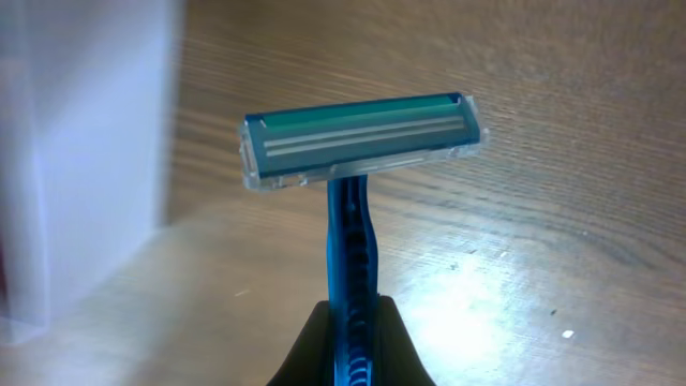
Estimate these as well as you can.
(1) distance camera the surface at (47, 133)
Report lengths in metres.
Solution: 0.206
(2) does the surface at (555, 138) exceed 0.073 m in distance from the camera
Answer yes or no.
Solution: yes
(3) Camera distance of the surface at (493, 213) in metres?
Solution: 0.200
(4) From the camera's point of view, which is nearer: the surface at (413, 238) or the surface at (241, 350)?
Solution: surface at (413, 238)
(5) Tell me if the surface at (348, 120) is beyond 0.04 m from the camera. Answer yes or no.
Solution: yes
